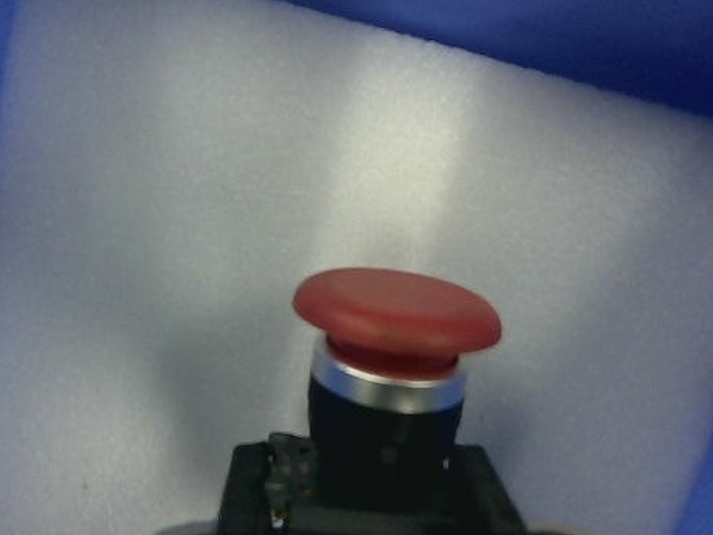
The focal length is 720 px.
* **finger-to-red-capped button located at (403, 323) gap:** 55 millimetres
